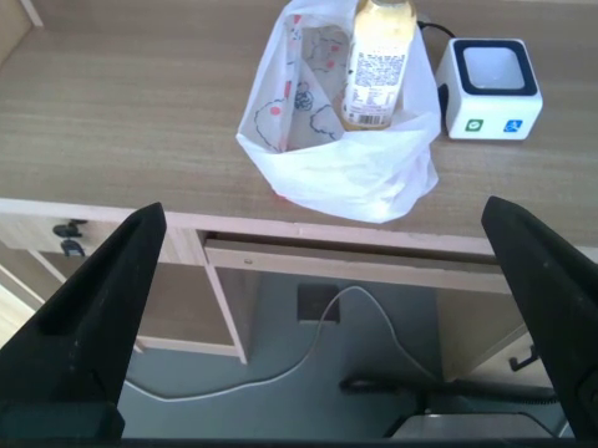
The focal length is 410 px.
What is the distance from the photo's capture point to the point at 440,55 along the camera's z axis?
23.34 inches

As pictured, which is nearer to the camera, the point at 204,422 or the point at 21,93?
the point at 21,93

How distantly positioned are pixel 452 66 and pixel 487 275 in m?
0.253

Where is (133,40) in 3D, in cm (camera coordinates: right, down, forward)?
(-23.9, -26.5, 58.6)

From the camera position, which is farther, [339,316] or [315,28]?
[339,316]

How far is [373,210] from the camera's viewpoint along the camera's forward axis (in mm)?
388

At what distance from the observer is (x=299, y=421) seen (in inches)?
36.65

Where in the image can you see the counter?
(72,137)

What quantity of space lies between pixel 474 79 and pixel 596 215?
0.632 ft

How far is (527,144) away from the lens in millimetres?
493

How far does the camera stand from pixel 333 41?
57.5 cm

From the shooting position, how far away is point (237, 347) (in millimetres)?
894

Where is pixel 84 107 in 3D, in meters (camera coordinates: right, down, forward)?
(-0.268, -0.145, 0.501)

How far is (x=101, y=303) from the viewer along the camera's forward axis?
85 mm

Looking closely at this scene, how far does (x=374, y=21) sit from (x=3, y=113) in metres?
0.450

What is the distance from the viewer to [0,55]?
1.771ft

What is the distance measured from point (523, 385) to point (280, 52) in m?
0.890

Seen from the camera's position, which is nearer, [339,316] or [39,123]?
[39,123]
